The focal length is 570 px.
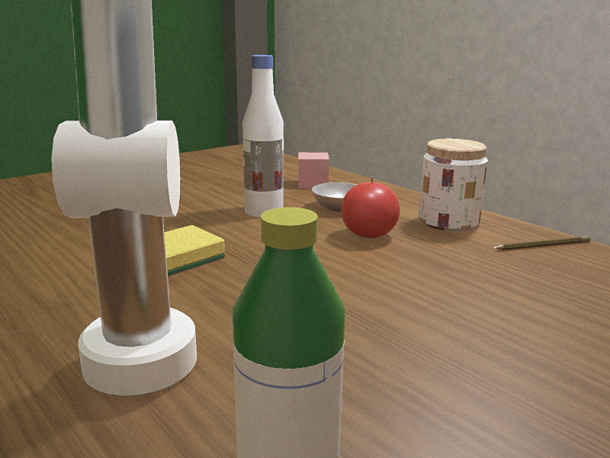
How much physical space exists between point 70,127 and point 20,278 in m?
0.315

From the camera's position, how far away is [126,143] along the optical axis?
398mm

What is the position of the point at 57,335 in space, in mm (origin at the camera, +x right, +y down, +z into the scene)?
(-231, 99, 531)

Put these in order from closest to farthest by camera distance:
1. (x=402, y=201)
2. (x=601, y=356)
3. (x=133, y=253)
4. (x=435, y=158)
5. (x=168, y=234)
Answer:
(x=133, y=253), (x=601, y=356), (x=168, y=234), (x=435, y=158), (x=402, y=201)

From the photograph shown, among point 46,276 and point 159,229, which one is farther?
point 46,276

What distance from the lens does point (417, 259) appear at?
711 mm

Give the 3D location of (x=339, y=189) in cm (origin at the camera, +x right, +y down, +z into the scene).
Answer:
(5.7, -6.4, 93.3)

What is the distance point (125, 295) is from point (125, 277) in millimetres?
15

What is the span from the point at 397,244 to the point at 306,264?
47.7 cm

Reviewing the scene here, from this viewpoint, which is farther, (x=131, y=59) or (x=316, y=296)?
(x=131, y=59)

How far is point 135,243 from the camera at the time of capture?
423mm

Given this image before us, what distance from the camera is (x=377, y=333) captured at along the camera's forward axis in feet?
1.776

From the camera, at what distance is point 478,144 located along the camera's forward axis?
31.65 inches

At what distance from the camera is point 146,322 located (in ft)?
1.465

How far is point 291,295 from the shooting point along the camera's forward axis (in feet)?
0.961

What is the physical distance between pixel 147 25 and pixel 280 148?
1.451 feet

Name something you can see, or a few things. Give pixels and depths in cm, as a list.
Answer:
- bottle (262, 143): 81.9 cm
- jar (453, 184): 78.2 cm
- block (313, 169): 99.6 cm

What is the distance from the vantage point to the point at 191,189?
0.992 metres
